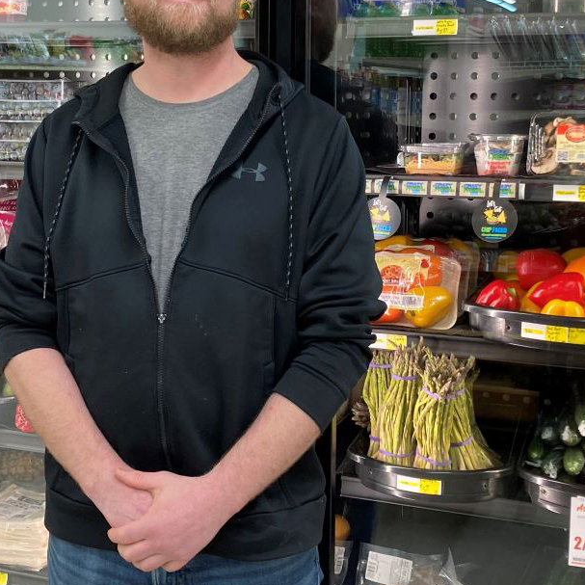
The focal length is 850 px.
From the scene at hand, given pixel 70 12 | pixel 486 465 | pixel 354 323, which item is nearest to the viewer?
pixel 354 323

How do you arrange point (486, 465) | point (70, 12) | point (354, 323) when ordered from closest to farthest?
point (354, 323) < point (486, 465) < point (70, 12)

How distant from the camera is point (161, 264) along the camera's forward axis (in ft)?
5.11

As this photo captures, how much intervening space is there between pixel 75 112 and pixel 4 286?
360mm

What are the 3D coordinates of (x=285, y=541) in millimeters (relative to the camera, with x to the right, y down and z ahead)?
(-11, 443, 1577)

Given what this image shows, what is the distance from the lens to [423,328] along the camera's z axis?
78.1 inches

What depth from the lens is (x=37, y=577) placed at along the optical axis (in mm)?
2273

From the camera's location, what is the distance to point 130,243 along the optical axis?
5.10 feet

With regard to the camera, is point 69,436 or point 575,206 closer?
point 69,436

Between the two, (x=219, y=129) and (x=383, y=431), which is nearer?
(x=219, y=129)

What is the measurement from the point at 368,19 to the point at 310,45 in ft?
0.48

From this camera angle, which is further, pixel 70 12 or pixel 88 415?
pixel 70 12

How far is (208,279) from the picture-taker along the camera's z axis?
1.51 meters

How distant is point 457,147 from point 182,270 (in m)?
0.80

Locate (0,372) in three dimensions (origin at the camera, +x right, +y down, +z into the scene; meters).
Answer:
(-0.82, 0.22, 2.46)

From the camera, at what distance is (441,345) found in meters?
1.92

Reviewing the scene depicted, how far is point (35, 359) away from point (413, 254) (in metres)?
0.89

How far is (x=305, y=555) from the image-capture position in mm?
1664

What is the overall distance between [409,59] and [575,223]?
60 centimetres

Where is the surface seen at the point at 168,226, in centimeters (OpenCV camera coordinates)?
(-23, -12, 156)

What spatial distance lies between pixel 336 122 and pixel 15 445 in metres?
1.26

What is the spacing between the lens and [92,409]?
160 centimetres

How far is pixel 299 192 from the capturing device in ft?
5.01
